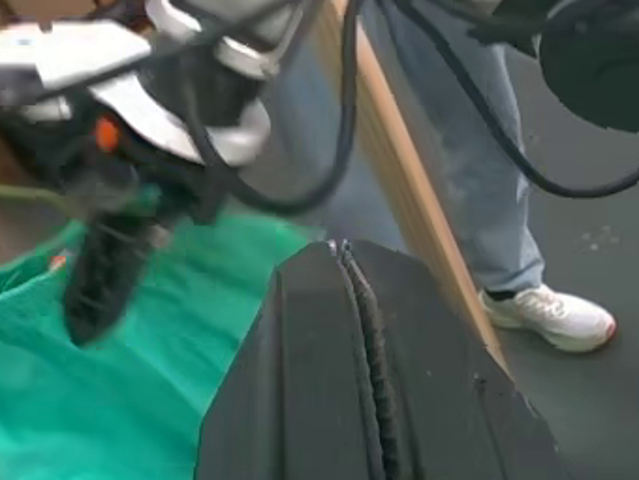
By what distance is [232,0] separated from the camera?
256mm

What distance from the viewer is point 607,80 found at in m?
0.286

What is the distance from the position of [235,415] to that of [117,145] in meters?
0.220

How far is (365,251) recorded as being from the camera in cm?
9.0

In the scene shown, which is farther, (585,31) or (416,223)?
(416,223)

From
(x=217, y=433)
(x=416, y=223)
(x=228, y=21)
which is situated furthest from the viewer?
(x=416, y=223)

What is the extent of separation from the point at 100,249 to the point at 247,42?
0.101 metres

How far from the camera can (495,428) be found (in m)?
0.069

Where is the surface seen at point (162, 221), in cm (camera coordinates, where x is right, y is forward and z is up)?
(-6.3, 29.5, 0.8)

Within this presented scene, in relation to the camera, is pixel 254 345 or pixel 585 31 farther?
pixel 585 31

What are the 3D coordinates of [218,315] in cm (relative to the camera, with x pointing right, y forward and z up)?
(-5.0, 36.7, -3.7)

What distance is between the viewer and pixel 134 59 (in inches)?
10.30

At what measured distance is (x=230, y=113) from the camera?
28.1cm

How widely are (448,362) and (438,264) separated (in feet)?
1.462

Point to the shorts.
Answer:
(34, 403)

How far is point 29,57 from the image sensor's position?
0.882ft

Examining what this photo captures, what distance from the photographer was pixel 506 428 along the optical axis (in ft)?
0.226
